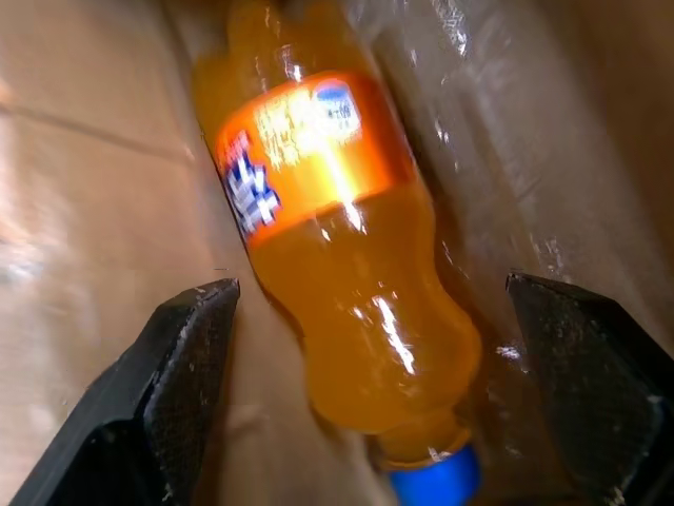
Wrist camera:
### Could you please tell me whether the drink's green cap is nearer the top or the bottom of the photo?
The cap is blue; nearer the bottom.

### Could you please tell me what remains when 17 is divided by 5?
Dividing 17 by 5 leaves a remainder of 2.

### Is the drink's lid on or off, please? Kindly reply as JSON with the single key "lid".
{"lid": "on"}

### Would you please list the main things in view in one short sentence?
There is a bottle of orange drink with a label and a cap, lying on a shiny brown surface between two black gripper fingers.

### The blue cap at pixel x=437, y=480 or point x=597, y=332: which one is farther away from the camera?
the blue cap at pixel x=437, y=480

